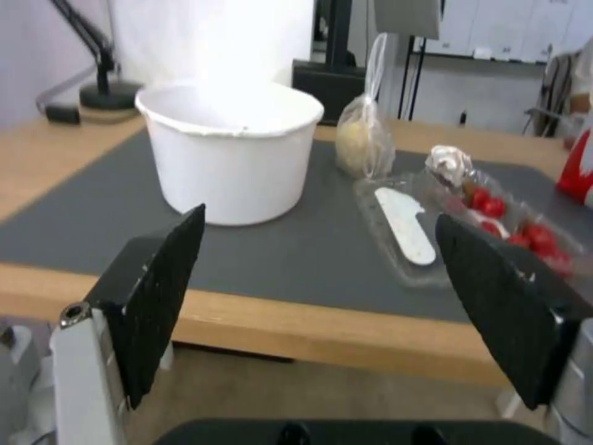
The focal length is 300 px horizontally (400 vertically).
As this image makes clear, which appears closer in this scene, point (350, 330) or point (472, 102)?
point (350, 330)

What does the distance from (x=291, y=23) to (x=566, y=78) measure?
1915 millimetres

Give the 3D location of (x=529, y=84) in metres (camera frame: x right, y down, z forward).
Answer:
(2.202, -0.976, 2.785)

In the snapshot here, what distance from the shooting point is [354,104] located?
45.2 cm

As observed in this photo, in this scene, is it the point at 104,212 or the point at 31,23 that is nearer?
the point at 104,212

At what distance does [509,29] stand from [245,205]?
310.6cm

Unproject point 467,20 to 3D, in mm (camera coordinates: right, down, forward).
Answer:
(1448, -1277, 2487)

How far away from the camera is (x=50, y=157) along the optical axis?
1.378ft

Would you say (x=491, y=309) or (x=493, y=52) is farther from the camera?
(x=493, y=52)

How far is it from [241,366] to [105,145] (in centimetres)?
87.7

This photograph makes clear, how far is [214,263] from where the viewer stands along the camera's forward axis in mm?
290

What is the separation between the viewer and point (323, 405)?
1.09 meters

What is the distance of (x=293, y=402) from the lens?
1.08 meters

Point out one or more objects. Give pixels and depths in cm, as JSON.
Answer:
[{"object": "bowl", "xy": [230, 149], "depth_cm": 28.3}]

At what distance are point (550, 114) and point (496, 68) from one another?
1.15m

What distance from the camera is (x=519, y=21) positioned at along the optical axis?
2479 millimetres

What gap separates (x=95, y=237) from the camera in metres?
0.30

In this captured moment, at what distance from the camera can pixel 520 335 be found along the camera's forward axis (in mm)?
77
